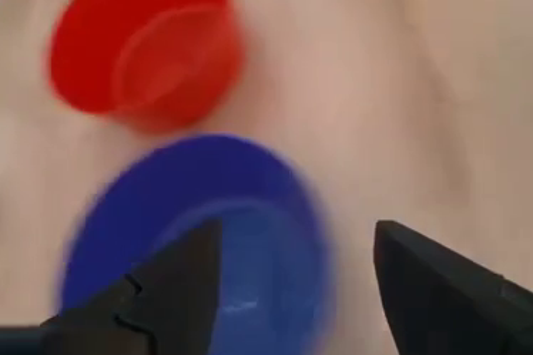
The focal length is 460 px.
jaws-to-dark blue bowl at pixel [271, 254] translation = 8 millimetres left / 61 millimetres down / 88 millimetres forward
